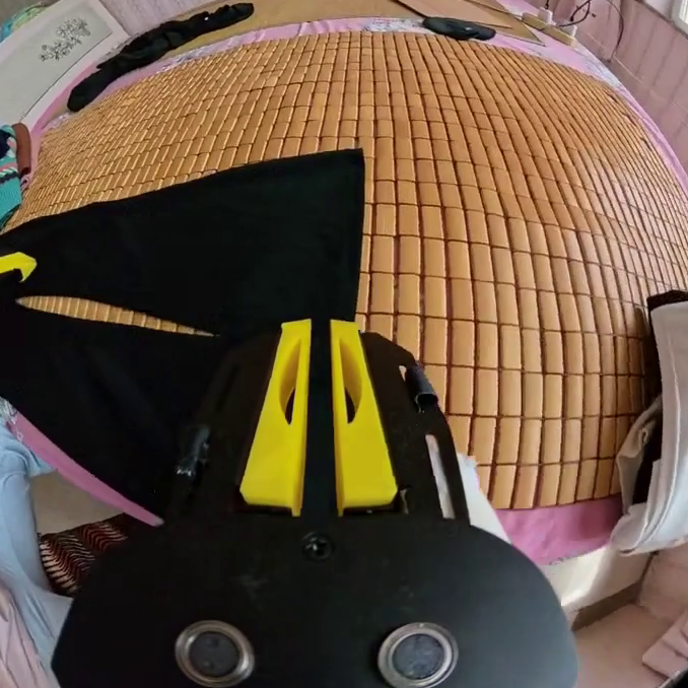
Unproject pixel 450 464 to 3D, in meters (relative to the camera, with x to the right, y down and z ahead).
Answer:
(0.028, 0.031, 0.068)

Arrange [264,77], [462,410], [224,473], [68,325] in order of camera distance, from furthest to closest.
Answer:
[264,77] → [68,325] → [462,410] → [224,473]

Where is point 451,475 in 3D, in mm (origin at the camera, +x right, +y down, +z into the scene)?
(27, 33, 65)

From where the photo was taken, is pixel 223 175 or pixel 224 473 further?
pixel 223 175

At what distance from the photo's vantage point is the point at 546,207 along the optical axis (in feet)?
0.773

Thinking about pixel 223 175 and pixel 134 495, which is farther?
pixel 223 175

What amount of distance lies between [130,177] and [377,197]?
37.4 cm

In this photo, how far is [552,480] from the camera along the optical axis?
185 mm

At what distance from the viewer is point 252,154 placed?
0.921ft

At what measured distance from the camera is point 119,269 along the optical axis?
0.842 ft

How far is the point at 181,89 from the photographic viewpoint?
13.88 inches

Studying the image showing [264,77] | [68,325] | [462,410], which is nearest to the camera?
[462,410]

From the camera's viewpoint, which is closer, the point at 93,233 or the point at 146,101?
the point at 93,233

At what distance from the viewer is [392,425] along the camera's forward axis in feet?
0.250

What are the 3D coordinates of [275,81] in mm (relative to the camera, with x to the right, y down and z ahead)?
(-99, -408, 318)

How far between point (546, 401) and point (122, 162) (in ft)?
2.088

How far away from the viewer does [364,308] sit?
0.225 m

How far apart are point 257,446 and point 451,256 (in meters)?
0.223

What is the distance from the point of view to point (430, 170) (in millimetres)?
253

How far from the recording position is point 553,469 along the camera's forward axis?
0.613 ft

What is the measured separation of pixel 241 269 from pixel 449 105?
0.340m

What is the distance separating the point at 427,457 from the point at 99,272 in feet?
1.274

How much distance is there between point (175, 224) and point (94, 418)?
231 millimetres
